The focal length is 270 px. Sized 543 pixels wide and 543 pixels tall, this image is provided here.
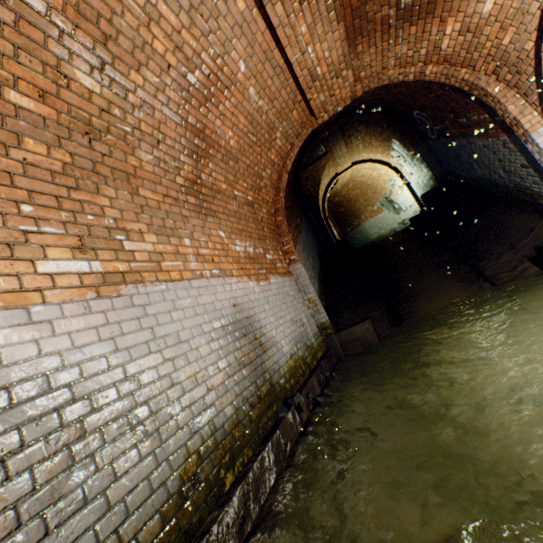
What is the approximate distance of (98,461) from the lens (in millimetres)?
1390

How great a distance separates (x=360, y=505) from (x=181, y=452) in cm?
132

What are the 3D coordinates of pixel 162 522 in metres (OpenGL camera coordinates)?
(-0.60, -1.39, -1.50)

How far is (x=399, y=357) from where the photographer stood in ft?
15.3

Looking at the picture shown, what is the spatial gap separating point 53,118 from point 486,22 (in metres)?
5.07

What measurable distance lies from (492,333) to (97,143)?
5597mm

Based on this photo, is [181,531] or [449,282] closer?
[181,531]

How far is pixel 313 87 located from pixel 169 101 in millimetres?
2688

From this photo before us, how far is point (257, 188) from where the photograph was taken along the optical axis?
4.93 metres

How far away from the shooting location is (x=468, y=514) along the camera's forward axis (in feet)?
5.27

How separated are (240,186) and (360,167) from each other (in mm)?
13174

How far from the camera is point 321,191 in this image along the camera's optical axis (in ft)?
48.5

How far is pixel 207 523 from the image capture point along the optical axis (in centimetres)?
167

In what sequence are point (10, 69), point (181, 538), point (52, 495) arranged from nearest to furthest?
point (52, 495) → point (181, 538) → point (10, 69)

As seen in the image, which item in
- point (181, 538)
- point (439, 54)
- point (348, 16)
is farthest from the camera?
point (439, 54)

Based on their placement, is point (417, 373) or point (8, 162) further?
point (417, 373)

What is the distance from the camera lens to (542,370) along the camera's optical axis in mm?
2779

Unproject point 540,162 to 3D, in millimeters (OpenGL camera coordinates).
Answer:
(4161, 1689, -4207)

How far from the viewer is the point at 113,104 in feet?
7.58

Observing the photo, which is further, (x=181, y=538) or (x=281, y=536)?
(x=281, y=536)

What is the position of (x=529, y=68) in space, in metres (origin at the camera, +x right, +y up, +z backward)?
(3.47, 2.74, -3.66)

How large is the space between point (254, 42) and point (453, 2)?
8.41 feet

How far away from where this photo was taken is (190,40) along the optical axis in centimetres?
278
